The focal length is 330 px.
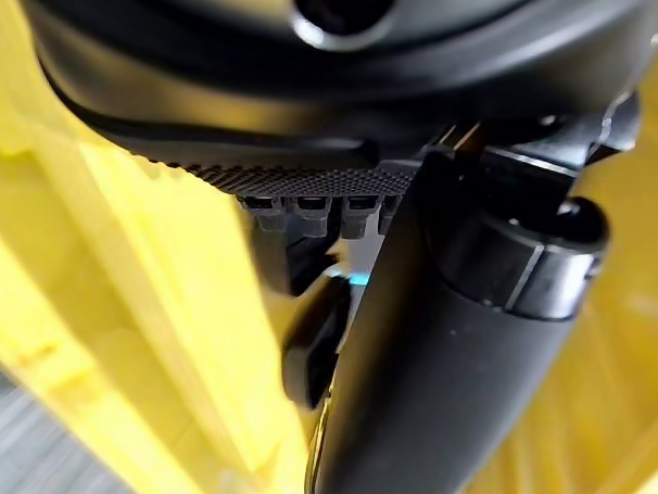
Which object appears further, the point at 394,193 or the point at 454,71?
the point at 394,193

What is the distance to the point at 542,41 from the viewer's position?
43mm

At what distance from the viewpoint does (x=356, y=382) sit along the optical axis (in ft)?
0.246

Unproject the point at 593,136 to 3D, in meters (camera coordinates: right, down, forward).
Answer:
(0.042, -0.018, 0.052)

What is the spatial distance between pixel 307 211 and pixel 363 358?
72 mm

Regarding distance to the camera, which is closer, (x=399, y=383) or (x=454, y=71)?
(x=454, y=71)

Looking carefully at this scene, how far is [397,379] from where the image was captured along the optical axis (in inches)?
2.63

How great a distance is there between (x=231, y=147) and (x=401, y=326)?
0.157 feet

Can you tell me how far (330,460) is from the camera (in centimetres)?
8.3

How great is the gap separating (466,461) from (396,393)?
0.022 meters

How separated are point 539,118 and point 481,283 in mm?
28

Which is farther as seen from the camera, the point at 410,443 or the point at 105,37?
the point at 410,443

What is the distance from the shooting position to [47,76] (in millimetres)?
58

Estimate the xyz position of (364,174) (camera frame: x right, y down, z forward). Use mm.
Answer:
(8, -16, 74)

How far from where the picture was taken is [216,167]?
0.076 meters

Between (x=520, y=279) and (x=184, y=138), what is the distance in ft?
0.217

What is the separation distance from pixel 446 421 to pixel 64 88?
94 millimetres

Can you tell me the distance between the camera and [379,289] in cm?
6.6

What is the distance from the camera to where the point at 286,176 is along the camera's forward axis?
7.9cm

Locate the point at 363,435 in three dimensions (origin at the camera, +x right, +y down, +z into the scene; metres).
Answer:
(0.008, 0.044, 0.075)

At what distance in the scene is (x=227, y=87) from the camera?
54 mm
